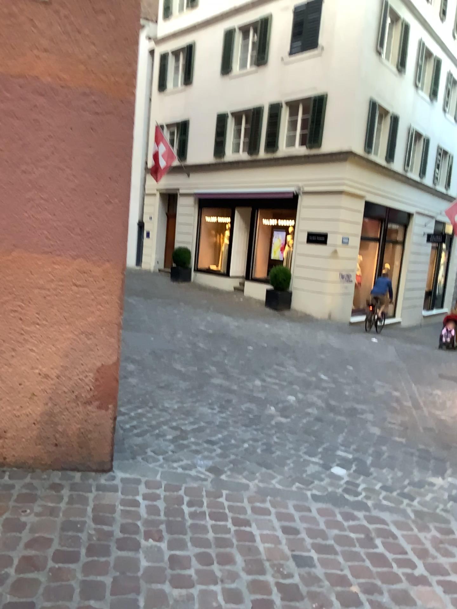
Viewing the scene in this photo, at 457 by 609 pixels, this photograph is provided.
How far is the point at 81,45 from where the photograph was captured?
229cm

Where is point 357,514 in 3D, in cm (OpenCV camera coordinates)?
(63, 105, 246)

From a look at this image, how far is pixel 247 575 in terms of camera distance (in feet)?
6.31

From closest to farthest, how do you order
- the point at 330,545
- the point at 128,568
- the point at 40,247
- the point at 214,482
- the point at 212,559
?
the point at 128,568 < the point at 212,559 < the point at 330,545 < the point at 40,247 < the point at 214,482

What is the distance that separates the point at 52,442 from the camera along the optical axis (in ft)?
8.18

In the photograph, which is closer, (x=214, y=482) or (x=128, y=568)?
(x=128, y=568)

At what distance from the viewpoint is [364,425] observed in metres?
3.99

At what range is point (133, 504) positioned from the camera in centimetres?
227

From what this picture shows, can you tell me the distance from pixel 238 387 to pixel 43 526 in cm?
286

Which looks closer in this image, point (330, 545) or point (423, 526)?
point (330, 545)

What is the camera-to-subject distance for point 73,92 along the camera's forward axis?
2.31 metres

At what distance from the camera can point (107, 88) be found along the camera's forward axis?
2336mm

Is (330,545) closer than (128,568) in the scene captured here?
No

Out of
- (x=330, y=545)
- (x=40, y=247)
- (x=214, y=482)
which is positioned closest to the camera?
(x=330, y=545)

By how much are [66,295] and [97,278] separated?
0.16m

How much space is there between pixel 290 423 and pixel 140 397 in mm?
1186

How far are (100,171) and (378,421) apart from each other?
3.06m

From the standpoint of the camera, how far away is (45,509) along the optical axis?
6.98ft

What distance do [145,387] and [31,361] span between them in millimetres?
1971

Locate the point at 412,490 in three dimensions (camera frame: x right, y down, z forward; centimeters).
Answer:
(102, 107, 281)

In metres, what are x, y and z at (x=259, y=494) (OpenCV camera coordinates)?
(0.16, 0.98, 2.52)

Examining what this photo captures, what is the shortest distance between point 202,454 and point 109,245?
1.34 m

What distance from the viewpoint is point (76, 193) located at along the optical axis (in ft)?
7.77
